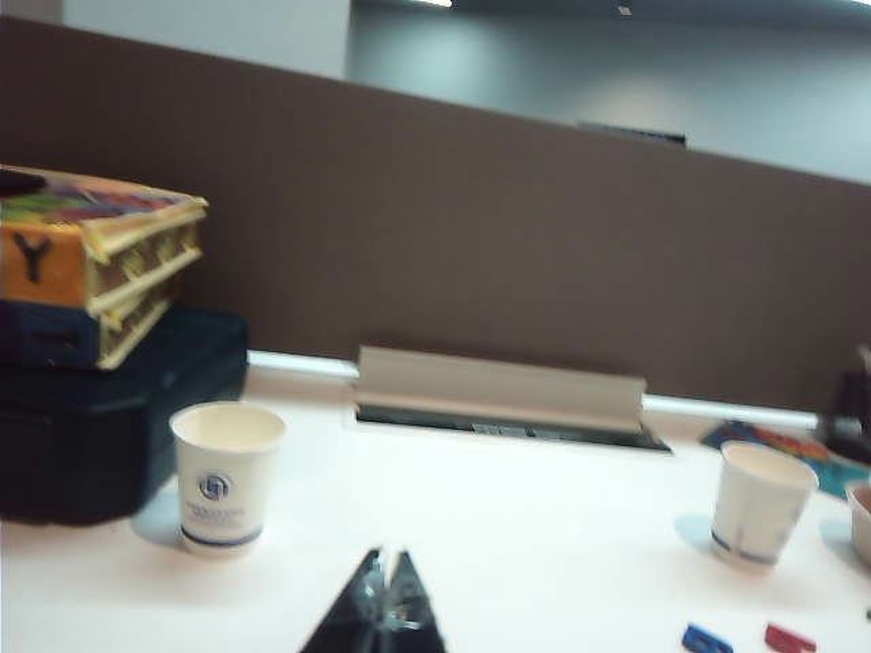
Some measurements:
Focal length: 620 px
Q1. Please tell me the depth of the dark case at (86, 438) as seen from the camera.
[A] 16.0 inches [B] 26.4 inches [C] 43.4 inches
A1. [A]

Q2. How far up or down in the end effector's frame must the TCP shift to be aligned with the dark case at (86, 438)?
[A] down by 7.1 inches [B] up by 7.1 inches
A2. [A]

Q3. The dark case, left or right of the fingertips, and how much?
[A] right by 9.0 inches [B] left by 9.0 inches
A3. [B]

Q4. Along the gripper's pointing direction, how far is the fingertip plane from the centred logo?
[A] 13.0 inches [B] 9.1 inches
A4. [B]

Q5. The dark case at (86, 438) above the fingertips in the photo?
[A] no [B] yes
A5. [B]

